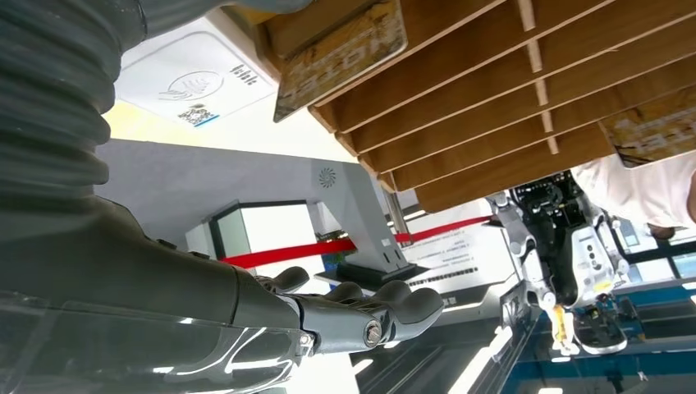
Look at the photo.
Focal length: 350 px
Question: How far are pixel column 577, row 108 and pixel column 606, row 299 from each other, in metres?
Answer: Straight line: 2.168m.

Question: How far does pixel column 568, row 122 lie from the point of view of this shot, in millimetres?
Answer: About 204mm from the camera.

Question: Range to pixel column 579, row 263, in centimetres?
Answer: Its depth is about 179.0cm.

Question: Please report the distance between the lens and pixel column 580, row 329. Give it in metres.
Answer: Somewhere near 1.831m.

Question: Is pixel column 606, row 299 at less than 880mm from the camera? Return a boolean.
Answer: False

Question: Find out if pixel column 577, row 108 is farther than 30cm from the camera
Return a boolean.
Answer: False

